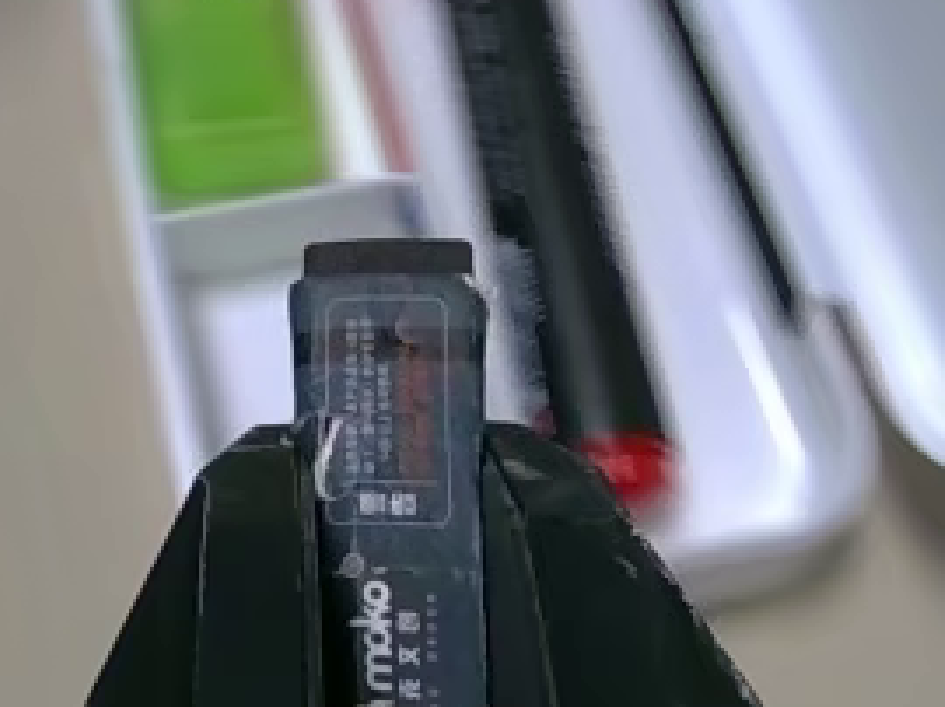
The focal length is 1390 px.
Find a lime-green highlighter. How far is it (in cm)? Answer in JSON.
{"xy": [225, 89], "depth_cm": 19.7}
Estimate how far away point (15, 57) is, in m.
0.216
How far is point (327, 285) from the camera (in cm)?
12.3
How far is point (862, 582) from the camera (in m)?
0.181
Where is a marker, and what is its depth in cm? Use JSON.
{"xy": [561, 281], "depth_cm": 18.0}
